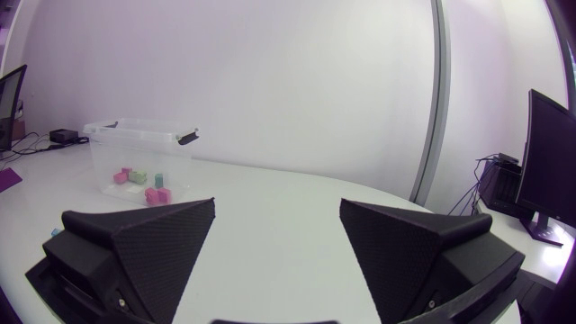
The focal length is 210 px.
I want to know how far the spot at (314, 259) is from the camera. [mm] approx. 326mm
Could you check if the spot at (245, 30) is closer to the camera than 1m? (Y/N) Y
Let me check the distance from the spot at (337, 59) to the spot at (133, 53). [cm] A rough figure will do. approx. 90cm
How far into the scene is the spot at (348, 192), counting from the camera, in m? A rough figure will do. approx. 0.66m
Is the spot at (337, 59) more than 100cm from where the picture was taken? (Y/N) N
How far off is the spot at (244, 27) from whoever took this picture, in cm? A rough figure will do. approx. 68cm
